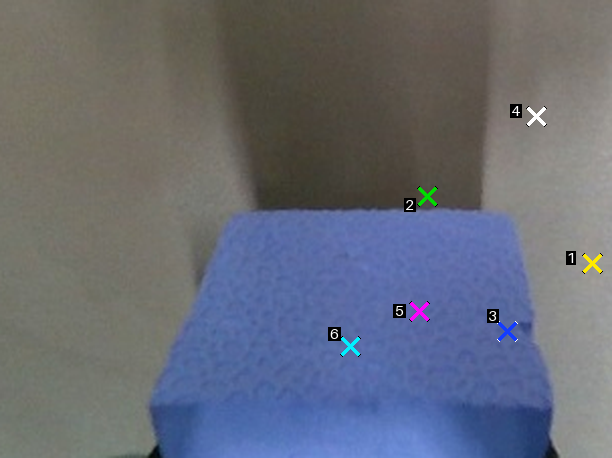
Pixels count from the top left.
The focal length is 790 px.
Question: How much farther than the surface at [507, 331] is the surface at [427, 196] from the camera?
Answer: 7.5 centimetres.

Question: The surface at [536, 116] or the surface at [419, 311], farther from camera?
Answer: The surface at [536, 116].

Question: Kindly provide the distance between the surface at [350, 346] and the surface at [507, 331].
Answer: 2.6 centimetres.

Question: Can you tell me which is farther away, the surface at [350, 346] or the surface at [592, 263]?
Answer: The surface at [592, 263].

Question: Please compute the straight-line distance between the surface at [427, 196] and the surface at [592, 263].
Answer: 4.6 centimetres.

